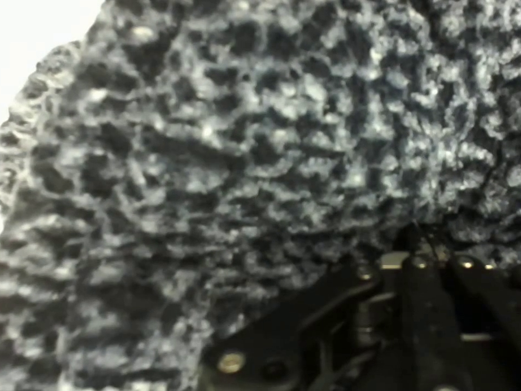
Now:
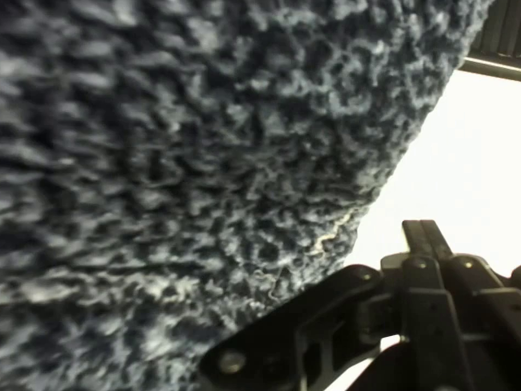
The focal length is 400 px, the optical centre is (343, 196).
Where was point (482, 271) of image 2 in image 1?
on the gripper
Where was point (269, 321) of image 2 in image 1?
on the gripper
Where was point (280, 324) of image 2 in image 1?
on the gripper
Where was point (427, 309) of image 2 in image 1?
on the gripper
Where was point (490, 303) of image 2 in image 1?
on the gripper
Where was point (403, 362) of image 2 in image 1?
on the gripper
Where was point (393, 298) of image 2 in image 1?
on the gripper
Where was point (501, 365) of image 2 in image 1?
on the gripper
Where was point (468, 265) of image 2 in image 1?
on the gripper
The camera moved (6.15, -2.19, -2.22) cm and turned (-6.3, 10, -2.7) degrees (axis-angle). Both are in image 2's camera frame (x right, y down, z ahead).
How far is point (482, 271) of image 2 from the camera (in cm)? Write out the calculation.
Match in image 1: it moves with the camera, so can't triangulate
Estimated depth ≈ 12.4 cm
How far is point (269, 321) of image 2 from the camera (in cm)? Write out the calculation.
Match in image 1: it moves with the camera, so can't triangulate
Estimated depth ≈ 9.9 cm
